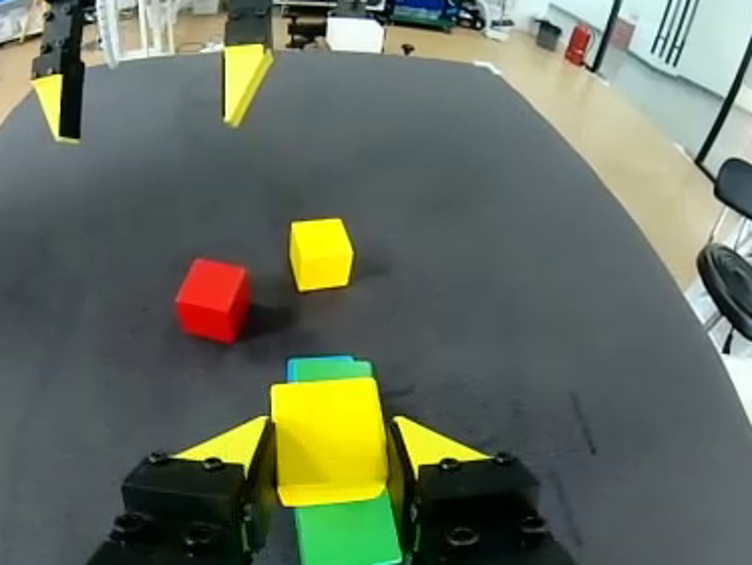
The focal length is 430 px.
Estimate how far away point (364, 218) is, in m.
0.302
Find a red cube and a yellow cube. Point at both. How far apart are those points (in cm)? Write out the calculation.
Red cube: pixel (216, 288), depth ~ 21.0 cm
Yellow cube: pixel (322, 254), depth ~ 23.7 cm
Offset in the image plane ~ 5.6 cm
Depth offset = 23.7 - 21.0 = 2.7 cm
Distance = sqrt(offset in the image plane**2 + depth offset**2) = sqrt(5.6**2 + 2.7**2) = 6.2 cm
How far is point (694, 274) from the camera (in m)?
1.552
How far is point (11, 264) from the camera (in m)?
0.234
